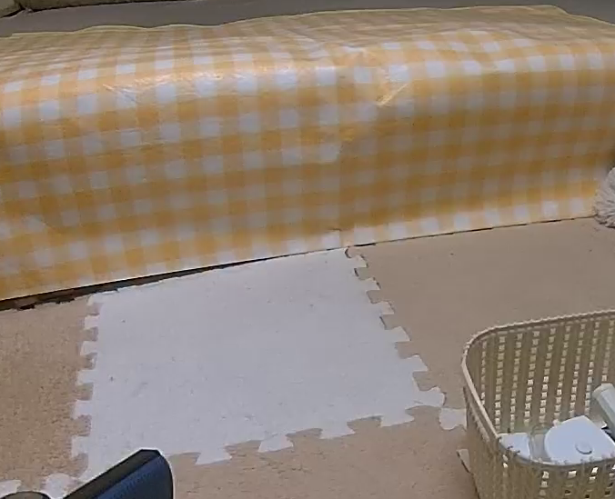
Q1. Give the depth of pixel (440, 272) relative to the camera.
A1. Approximately 0.702 meters.

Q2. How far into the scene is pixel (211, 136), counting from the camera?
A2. It's about 0.659 meters away.

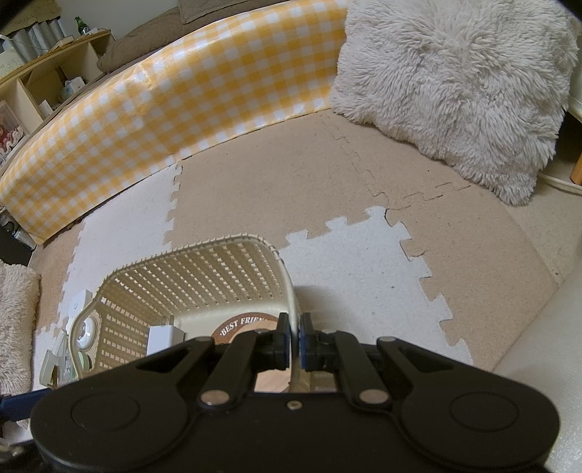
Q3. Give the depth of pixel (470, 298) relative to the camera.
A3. Approximately 0.214 meters.

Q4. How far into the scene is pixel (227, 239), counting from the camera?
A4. It's about 0.183 meters away.

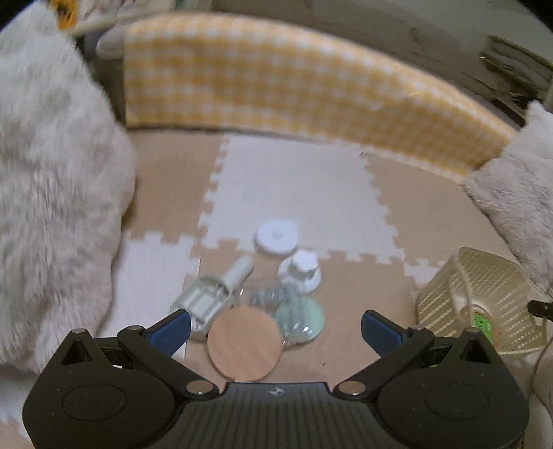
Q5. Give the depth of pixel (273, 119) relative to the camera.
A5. Approximately 0.458 meters.

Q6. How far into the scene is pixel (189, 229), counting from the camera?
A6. It's about 0.316 meters away.

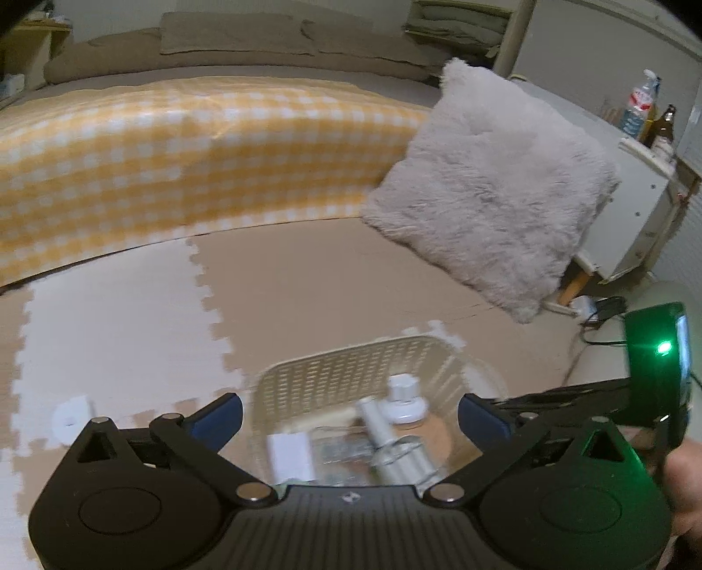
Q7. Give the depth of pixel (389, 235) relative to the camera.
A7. Approximately 0.564 meters.

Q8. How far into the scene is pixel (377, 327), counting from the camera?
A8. It's about 0.421 meters away.

